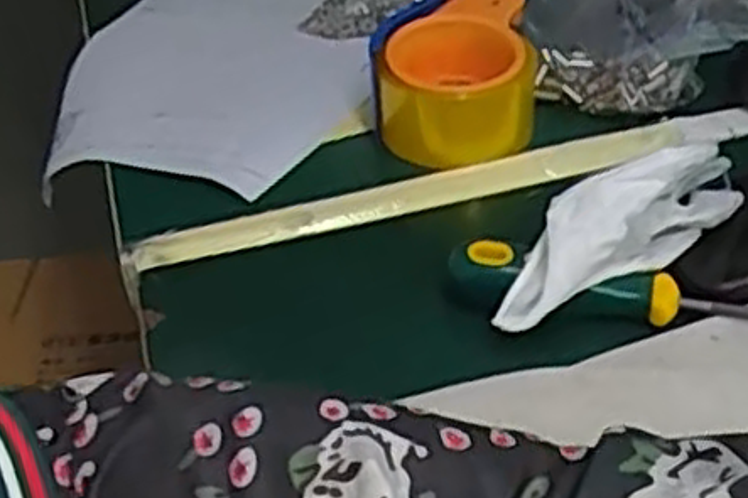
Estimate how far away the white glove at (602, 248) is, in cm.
52.3
